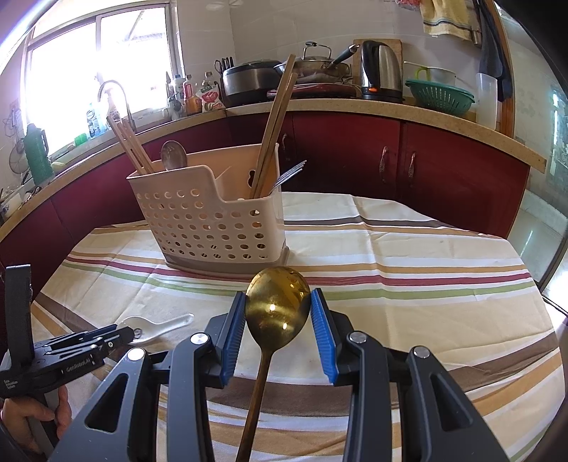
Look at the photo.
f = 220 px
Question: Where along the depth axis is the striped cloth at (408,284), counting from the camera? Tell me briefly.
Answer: The distance between the lens and the striped cloth at (408,284) is 22.5 cm.

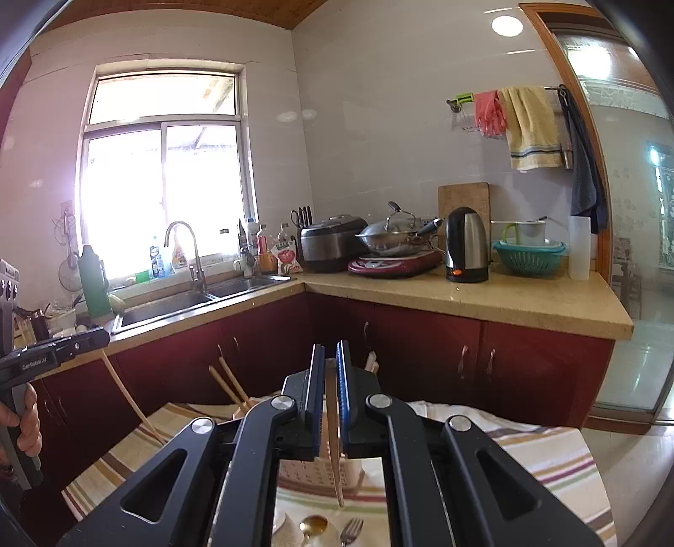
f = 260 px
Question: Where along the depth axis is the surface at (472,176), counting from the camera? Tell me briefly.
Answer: The distance between the lens and the surface at (472,176) is 94.9 cm.

